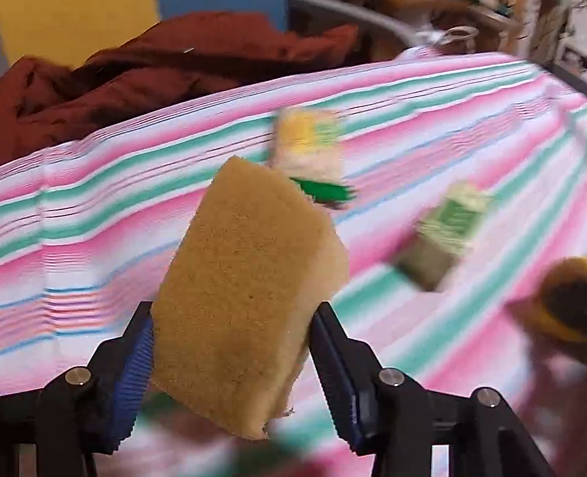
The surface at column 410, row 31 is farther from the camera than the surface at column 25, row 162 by 15.3 inches.
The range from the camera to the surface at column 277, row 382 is 3.8 inches.
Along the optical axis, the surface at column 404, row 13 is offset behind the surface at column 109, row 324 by 28.6 inches.
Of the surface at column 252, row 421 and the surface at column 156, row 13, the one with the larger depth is the surface at column 156, row 13.
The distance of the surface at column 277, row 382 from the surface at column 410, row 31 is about 30.3 inches.
